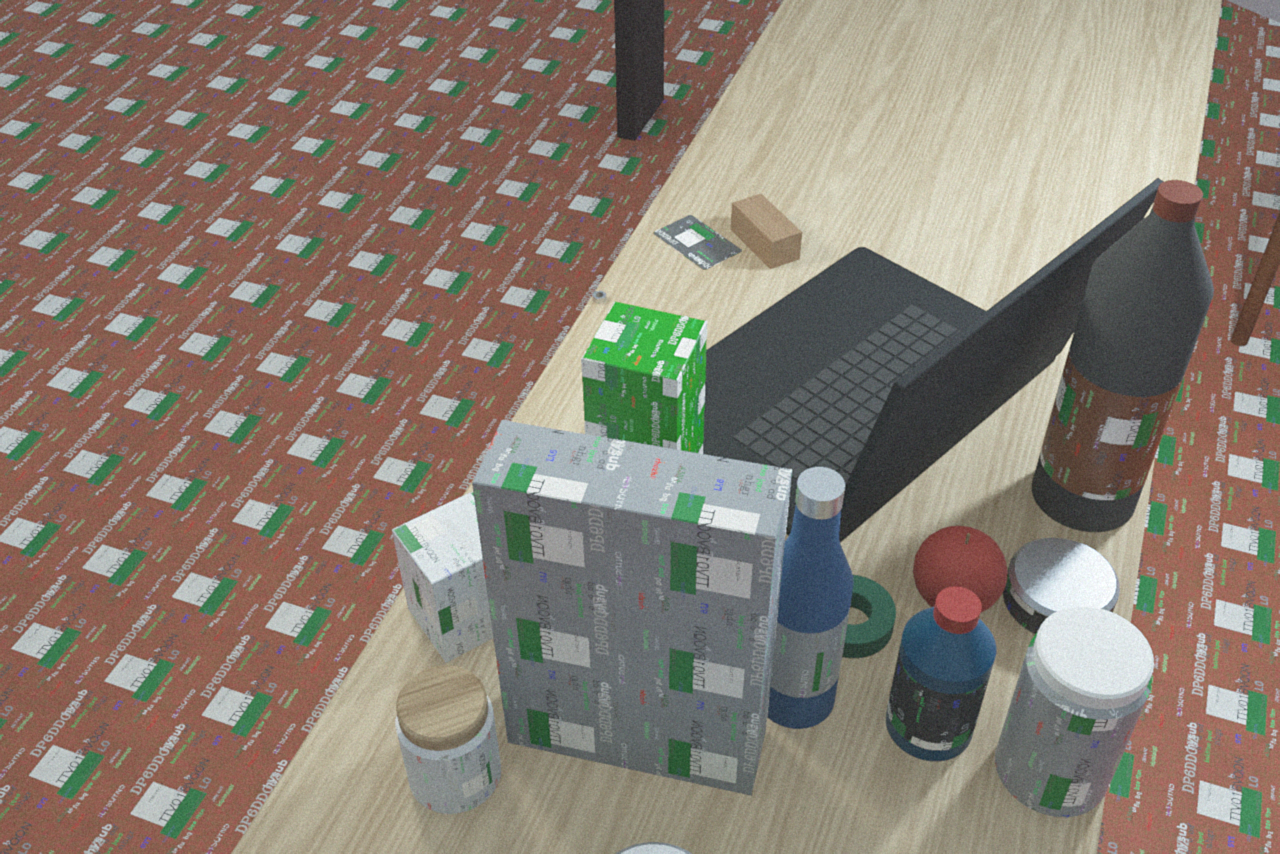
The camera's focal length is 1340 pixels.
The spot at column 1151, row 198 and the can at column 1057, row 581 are 33.1 cm apart.
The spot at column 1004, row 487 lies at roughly 116.9 cm from the camera.
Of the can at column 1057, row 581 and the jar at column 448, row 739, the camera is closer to the jar.
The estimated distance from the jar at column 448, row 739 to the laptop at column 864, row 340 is 60.7 cm.
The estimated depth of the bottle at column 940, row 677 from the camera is 90.7 cm.
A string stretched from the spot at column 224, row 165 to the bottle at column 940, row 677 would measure 216.6 cm.
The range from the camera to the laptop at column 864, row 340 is 129.3 cm.
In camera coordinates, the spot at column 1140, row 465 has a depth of 108.2 cm.
